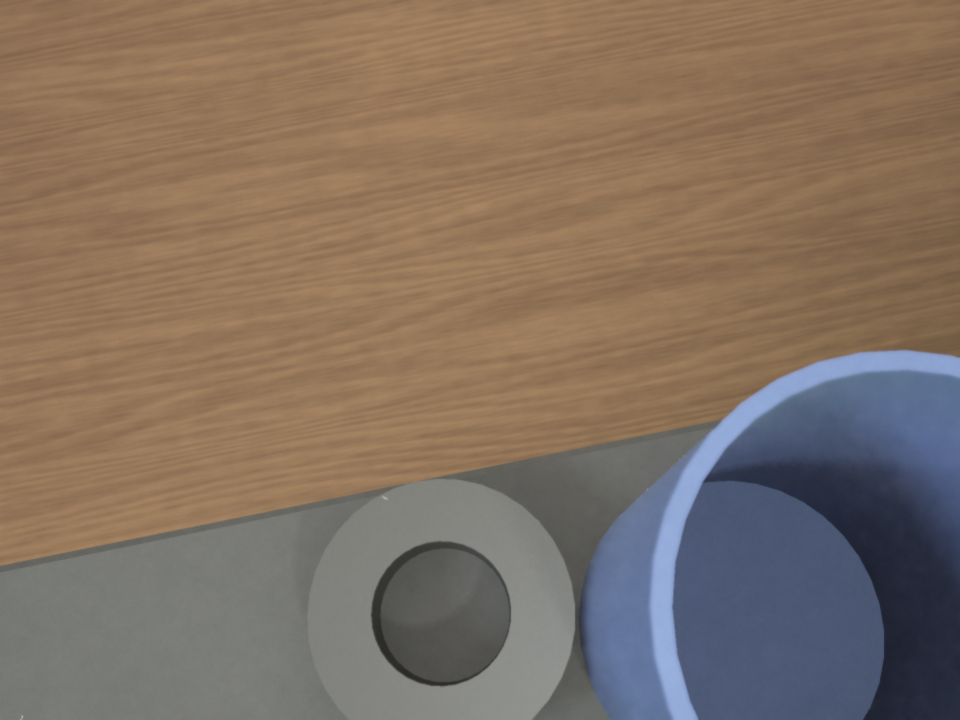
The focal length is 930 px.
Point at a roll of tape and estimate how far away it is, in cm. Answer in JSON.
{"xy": [412, 533], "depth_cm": 21.7}
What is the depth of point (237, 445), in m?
1.037
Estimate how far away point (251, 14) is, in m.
1.197
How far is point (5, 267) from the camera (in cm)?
110.1
